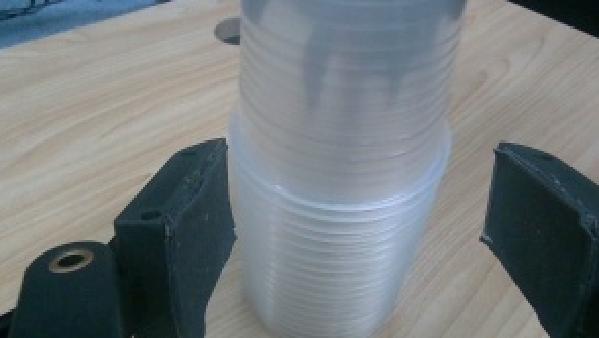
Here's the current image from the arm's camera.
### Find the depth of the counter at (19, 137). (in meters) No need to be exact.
Approximately 0.27 m.

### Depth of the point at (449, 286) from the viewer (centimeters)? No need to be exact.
21 cm, roughly.

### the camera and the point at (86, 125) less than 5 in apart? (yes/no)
No.

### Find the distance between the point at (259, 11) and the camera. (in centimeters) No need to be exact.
Around 10 cm.

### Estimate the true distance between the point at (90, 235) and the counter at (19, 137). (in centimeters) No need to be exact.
They're about 10 cm apart.

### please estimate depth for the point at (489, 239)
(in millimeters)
Roughly 103 mm from the viewpoint.

